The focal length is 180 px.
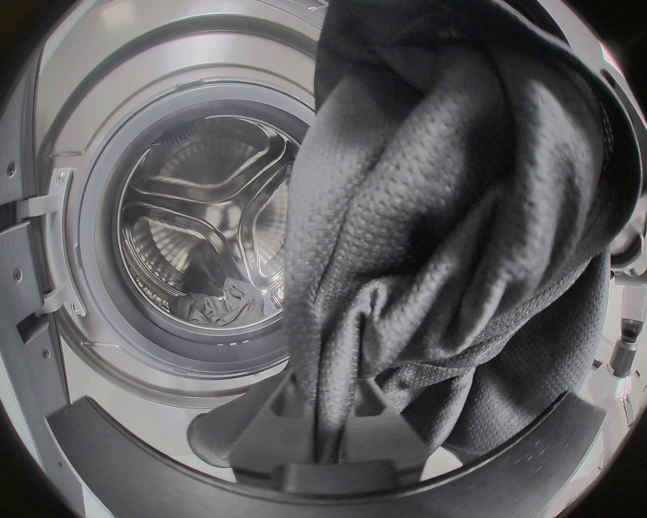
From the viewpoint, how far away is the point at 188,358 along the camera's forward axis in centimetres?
15.6

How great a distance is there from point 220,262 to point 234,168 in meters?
0.23

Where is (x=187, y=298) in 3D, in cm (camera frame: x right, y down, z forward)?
(-30.8, 9.2, 33.1)

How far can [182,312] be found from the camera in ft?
0.95

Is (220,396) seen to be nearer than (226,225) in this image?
Yes

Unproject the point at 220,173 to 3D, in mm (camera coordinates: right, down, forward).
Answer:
(-235, -194, 340)

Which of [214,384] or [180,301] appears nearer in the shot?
[214,384]

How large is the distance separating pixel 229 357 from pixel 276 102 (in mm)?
299

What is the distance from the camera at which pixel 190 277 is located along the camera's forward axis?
14.88 inches

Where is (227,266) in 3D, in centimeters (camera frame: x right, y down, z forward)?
(-24.6, 2.0, 41.6)

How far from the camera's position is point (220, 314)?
319 mm

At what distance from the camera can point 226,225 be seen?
38.2 cm

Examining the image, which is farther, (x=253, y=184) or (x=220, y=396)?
(x=253, y=184)

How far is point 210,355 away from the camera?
7.48 inches

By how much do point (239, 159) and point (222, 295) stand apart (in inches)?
13.70

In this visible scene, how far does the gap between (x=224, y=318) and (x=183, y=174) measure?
0.32m

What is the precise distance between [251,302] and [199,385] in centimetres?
20.7

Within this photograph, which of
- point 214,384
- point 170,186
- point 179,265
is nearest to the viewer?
point 214,384

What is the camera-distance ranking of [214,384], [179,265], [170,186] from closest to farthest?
[214,384] → [170,186] → [179,265]

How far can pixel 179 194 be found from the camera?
0.30 meters

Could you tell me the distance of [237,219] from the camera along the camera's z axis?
39.1cm

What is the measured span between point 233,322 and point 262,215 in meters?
0.27

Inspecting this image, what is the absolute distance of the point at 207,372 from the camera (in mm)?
168
